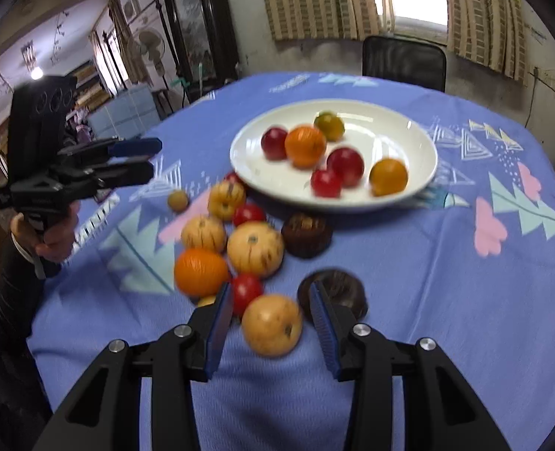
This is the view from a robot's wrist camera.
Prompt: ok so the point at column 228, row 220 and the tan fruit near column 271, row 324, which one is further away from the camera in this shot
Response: The point at column 228, row 220

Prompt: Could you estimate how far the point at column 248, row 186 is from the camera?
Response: 0.25 m

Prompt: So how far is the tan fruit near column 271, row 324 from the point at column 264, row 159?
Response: 0.22 m

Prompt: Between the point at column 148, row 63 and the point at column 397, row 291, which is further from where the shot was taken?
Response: The point at column 148, row 63

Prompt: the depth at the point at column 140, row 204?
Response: 0.29 m

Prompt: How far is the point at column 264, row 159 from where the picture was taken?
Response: 0.29 m

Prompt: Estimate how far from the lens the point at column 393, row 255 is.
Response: 0.17 m

